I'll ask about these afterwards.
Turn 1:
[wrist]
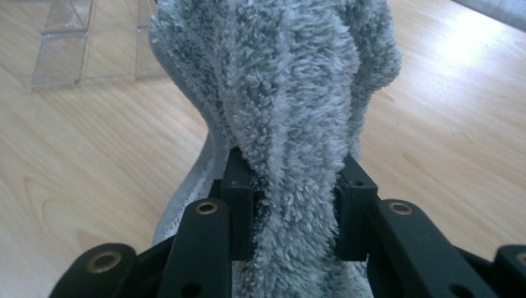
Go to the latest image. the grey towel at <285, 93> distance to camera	0.076 metres
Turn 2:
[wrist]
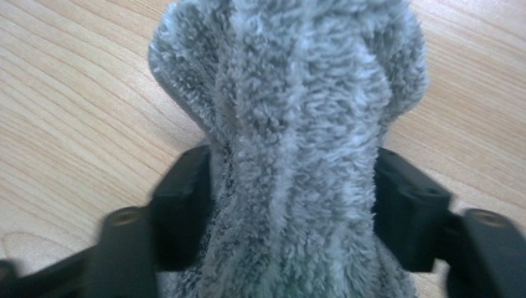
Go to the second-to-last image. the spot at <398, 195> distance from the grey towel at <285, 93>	0.205 metres
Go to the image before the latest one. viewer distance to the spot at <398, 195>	0.237 metres
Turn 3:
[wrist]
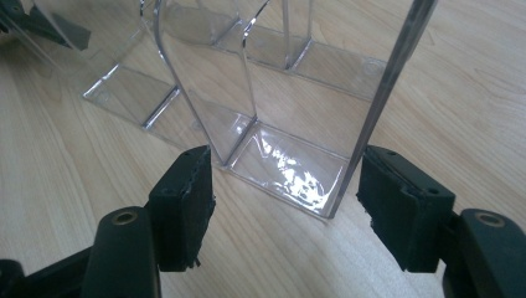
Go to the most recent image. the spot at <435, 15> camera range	0.246 metres
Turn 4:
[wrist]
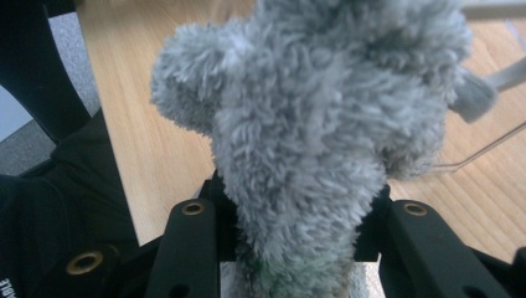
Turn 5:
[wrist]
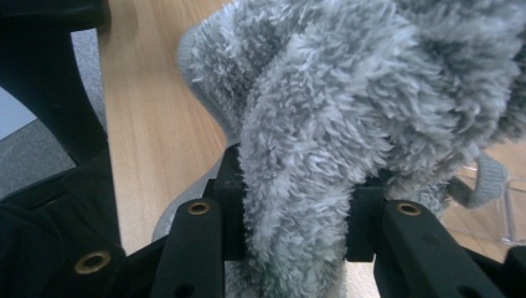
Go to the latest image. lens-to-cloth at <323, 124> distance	0.066 metres
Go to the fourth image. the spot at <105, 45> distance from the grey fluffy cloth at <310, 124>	0.284 metres
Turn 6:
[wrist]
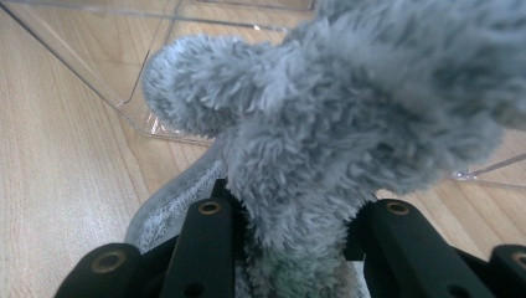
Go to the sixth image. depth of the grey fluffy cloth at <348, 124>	0.061 metres
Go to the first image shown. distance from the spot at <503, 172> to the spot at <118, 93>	0.381 metres
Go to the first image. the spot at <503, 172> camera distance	0.253 metres
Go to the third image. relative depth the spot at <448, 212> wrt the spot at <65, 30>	-0.153 metres
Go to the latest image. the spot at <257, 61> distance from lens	0.068 metres
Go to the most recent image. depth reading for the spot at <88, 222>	0.125 metres
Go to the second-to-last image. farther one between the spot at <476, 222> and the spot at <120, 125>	the spot at <120, 125>
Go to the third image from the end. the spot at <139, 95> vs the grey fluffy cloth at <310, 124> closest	the grey fluffy cloth at <310, 124>
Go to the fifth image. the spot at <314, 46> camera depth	0.066 metres
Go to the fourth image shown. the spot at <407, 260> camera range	0.058 metres
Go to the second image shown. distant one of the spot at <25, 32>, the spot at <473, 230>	the spot at <25, 32>
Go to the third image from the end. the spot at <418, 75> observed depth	0.060 metres
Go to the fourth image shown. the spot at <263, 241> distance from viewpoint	0.072 metres
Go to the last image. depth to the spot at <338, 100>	0.060 metres
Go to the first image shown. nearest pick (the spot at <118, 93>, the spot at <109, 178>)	the spot at <109, 178>
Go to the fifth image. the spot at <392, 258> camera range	0.064 metres
